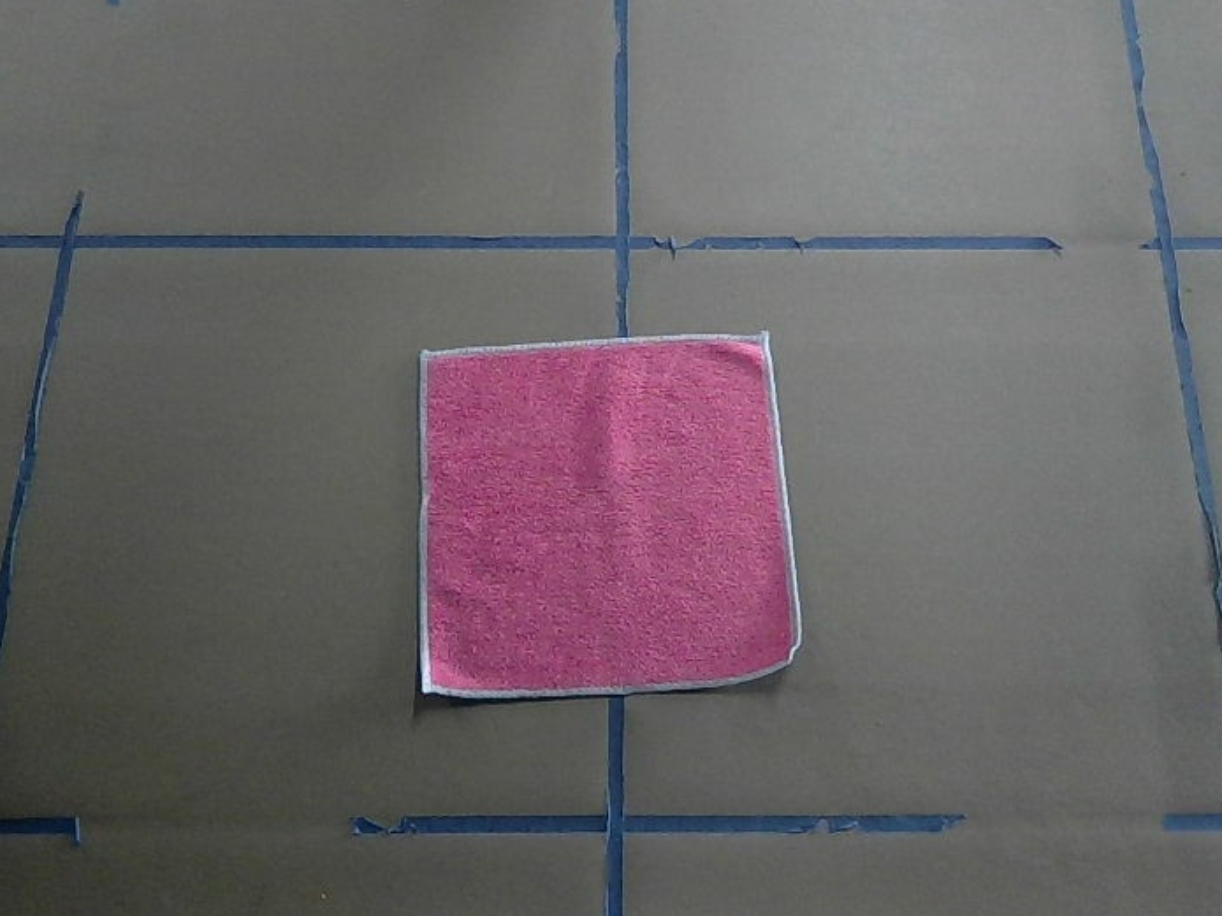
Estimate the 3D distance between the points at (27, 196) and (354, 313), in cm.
26.1
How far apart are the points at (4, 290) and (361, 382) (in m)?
0.271
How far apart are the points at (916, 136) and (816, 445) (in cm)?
26.1
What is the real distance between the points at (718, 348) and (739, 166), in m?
0.153
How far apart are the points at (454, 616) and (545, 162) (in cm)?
34.4
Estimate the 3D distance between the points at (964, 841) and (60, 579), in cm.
60.1
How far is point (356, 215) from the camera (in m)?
0.901
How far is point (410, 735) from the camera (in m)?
0.773
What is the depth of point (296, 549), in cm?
81.7
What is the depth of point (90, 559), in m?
0.812
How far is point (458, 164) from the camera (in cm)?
92.2
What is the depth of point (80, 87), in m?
0.938
